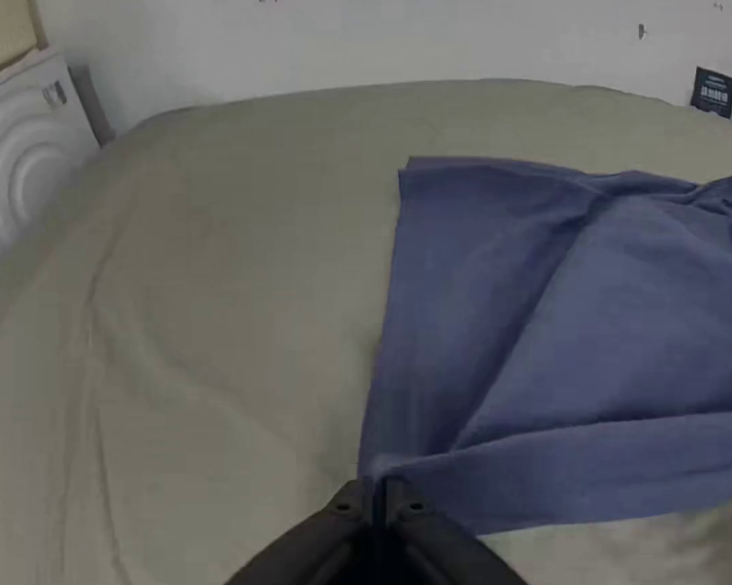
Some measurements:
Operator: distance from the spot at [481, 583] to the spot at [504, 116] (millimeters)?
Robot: roughly 686 millimeters
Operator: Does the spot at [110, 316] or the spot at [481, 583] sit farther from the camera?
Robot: The spot at [110, 316] is further.
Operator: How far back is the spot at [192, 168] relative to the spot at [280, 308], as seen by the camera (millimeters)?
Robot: The spot at [192, 168] is farther by 259 millimeters.
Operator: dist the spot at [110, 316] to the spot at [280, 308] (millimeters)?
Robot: Around 185 millimeters.
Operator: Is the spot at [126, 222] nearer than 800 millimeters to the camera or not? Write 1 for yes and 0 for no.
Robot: 1
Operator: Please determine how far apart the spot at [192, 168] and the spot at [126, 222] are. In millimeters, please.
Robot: Roughly 149 millimeters in a straight line.
